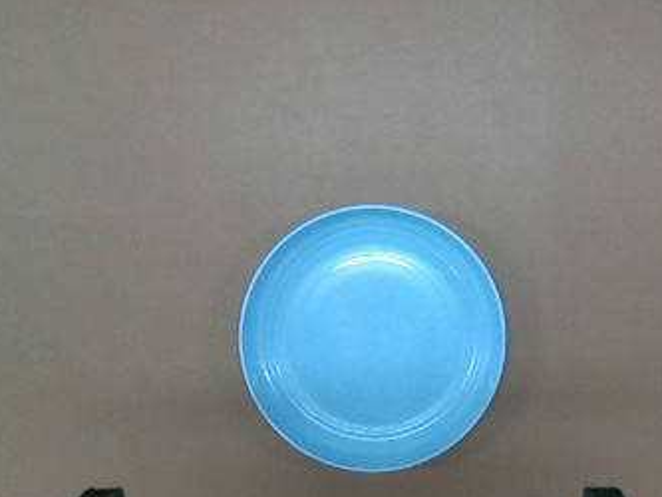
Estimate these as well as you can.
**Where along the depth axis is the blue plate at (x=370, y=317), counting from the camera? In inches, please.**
The camera is 23.1 in from the blue plate at (x=370, y=317).

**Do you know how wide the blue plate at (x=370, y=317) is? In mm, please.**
About 198 mm across.

